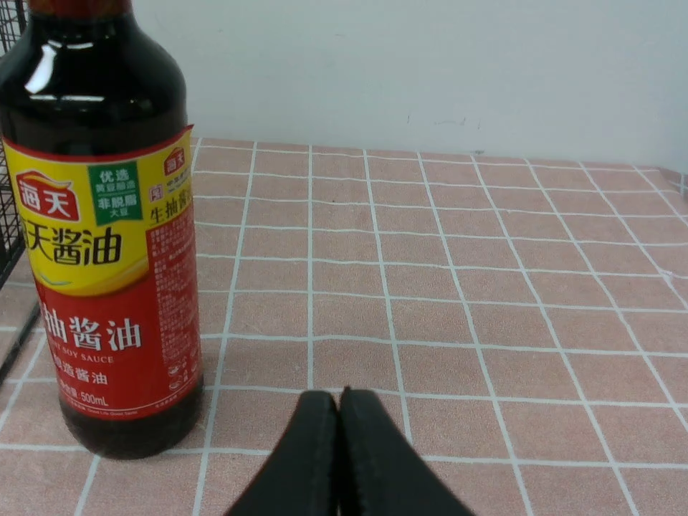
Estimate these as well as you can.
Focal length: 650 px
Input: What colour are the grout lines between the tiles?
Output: The grout lines are white.
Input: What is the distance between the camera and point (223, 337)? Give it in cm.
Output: From where the picture was taken, point (223, 337) is about 36.4 centimeters away.
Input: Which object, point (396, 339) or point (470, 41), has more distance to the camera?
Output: Comparing how far point (396, 339) and point (470, 41) are from the camera, the farther is point (470, 41).
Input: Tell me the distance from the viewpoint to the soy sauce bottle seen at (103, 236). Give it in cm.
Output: In this image, the depth of the soy sauce bottle seen at (103, 236) is roughly 21.2 centimeters.
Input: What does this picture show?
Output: A dark bottle of soy sauce with a red and yellow label stands at the left of a brownish tiled surface, with the dark tips of a gripper at the bottom and a pale wall behind.
